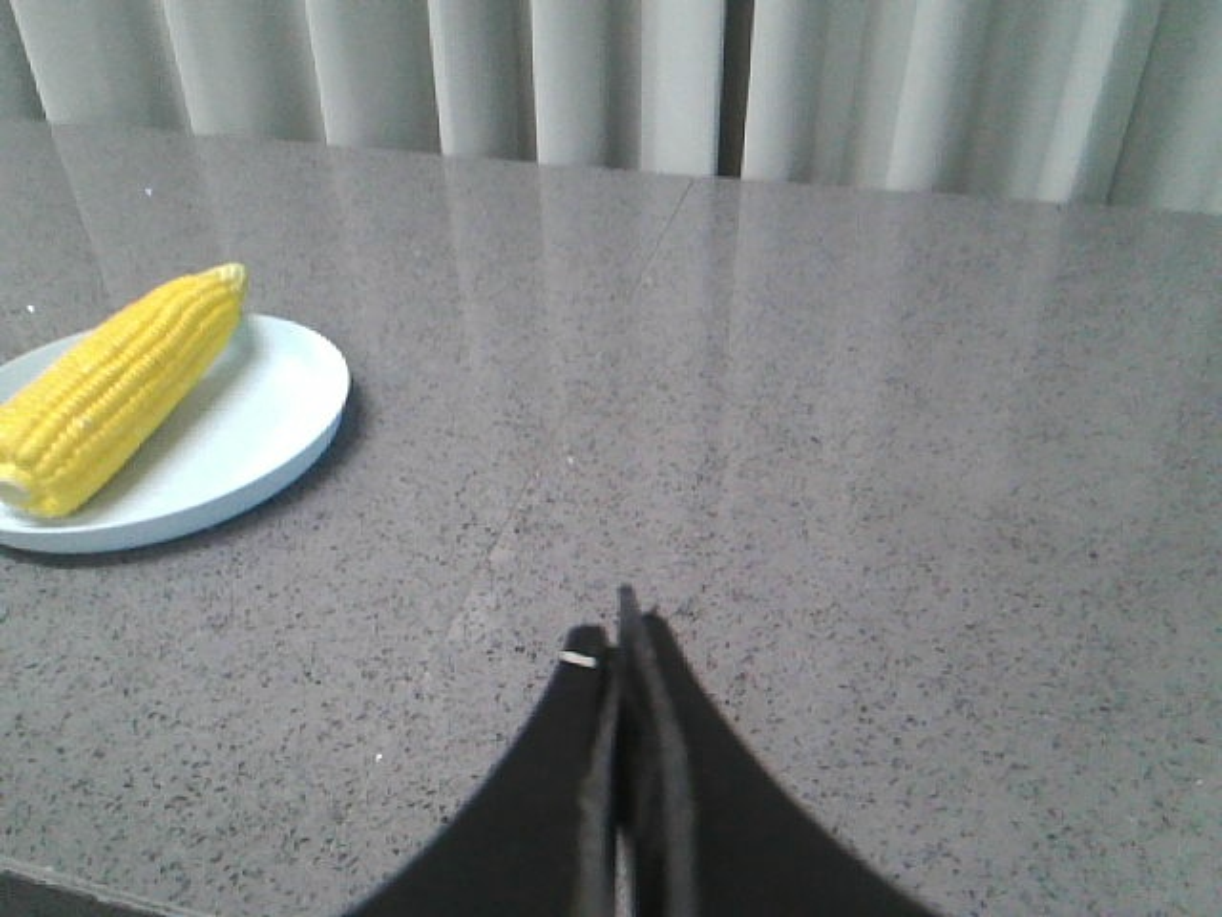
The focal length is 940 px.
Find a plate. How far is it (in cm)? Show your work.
Pixel: (268, 430)
Opposite edges: (69, 553), (334, 347)
Size in the image = √((334 − 69)² + (553 − 347)²) = 336 px
Real size ≈ 15.7 cm
Depth = focal length × real size ÷ size in the image = 940 × 15.7 ÷ 336 = 43.9 cm
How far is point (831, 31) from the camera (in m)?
0.709
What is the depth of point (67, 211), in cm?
70.8
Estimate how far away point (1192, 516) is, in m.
0.401
